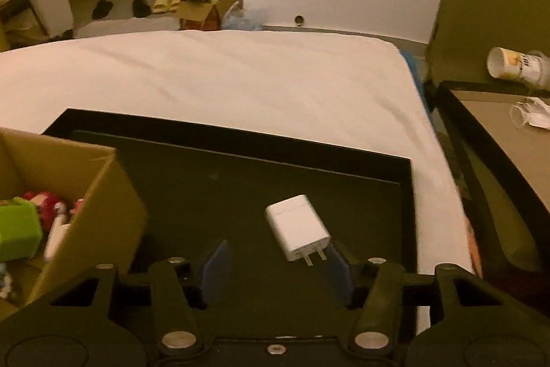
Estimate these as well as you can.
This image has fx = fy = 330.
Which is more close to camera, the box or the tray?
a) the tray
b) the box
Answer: b)
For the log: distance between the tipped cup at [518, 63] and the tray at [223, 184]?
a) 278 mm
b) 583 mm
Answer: b)
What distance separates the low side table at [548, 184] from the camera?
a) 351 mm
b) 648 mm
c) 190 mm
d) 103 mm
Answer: a)
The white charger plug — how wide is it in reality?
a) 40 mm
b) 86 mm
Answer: a)
